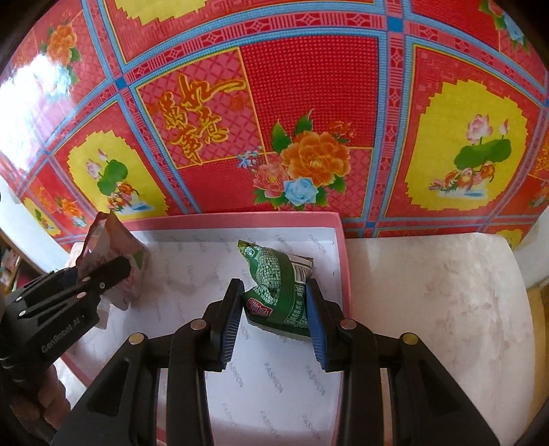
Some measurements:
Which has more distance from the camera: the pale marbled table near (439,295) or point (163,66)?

the pale marbled table near (439,295)

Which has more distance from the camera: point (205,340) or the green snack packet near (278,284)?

the green snack packet near (278,284)

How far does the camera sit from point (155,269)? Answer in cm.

17.9cm

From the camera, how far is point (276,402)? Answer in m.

0.100m

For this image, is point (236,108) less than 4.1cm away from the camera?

no

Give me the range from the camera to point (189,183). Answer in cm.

14.3cm

